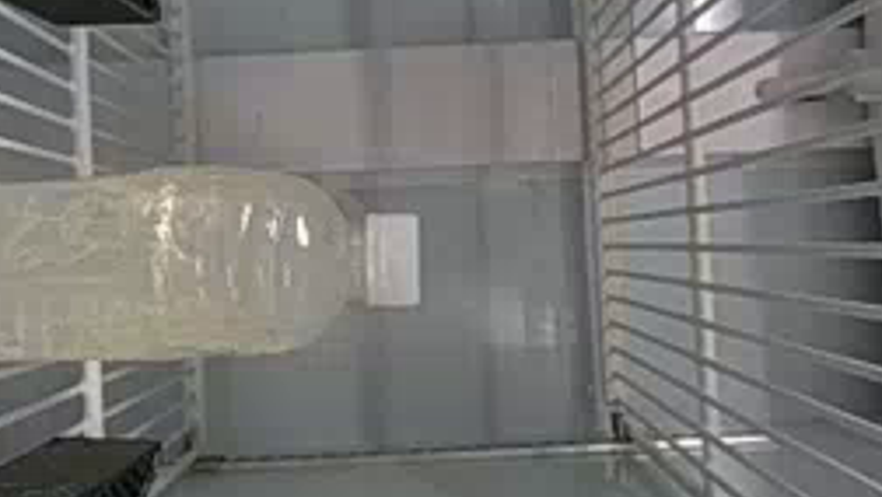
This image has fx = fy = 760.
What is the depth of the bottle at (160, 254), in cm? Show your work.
True span ≈ 5.8 cm
Opposite edges: (159, 173), (163, 358)
Apparent span = sqrt((163 - 159)^2 + (358 - 173)^2) = 185 px
Distance from the camera = focal length * true span / apparent span = 760 * 5.8 / 185 = 23.8 cm
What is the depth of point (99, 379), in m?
0.340
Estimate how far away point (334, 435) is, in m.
0.533
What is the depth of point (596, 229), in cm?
51.5
